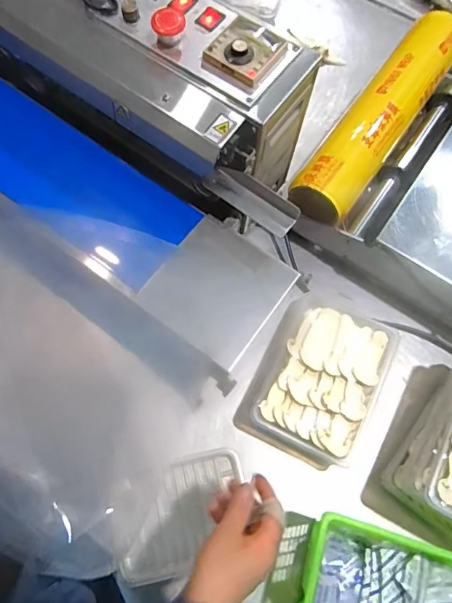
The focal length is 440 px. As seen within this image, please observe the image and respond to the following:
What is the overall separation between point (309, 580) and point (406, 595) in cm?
13.0

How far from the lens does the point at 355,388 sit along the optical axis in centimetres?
59.5

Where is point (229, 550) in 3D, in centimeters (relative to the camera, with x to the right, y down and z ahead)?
(0.2, 21.9, 38.6)

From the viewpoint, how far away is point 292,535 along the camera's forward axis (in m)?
0.58

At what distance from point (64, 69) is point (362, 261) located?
0.52 meters

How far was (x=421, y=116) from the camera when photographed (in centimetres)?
79.5

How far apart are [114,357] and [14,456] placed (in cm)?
20.2

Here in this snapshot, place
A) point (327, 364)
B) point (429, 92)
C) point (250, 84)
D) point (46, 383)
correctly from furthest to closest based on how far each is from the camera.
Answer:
point (429, 92) > point (46, 383) > point (327, 364) > point (250, 84)

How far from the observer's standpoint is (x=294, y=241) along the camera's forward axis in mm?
746

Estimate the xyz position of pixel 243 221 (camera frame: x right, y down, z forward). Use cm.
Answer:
(2.5, -12.2, 68.0)

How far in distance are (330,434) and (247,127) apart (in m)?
0.39

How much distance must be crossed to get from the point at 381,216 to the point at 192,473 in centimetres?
45.4

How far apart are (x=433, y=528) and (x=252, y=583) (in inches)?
12.32

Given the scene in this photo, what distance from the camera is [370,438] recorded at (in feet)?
2.10

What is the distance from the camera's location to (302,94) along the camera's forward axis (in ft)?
1.83

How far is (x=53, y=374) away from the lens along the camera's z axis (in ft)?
2.23

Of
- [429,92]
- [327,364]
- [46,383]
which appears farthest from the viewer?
[429,92]

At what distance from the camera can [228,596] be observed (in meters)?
0.37

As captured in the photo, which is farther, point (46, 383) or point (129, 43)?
point (46, 383)

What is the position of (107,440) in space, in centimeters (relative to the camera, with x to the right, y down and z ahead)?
(-17.8, 20.8, 64.8)

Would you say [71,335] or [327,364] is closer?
[327,364]

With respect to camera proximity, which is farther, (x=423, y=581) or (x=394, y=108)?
(x=394, y=108)

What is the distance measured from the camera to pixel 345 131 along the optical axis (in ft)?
2.23
